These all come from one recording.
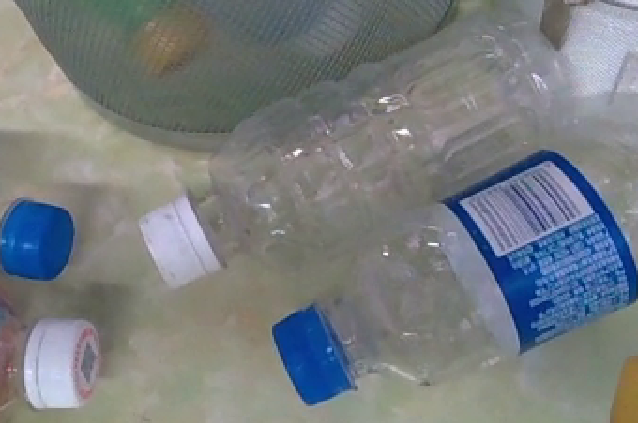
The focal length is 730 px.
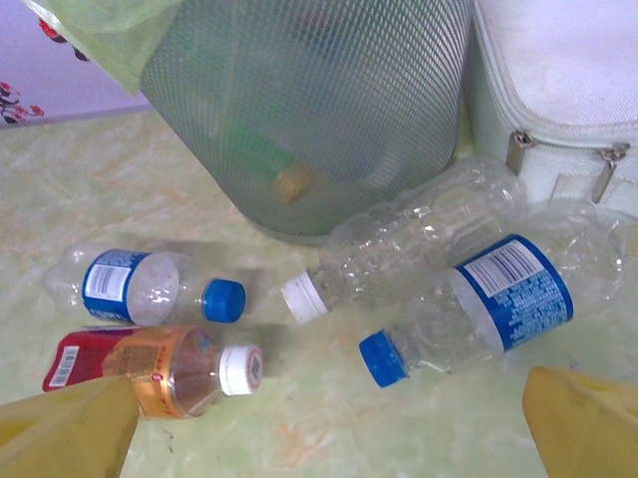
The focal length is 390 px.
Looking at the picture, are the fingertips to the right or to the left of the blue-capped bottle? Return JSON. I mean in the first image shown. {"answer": "left"}
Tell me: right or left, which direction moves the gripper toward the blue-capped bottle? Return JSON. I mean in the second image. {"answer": "right"}
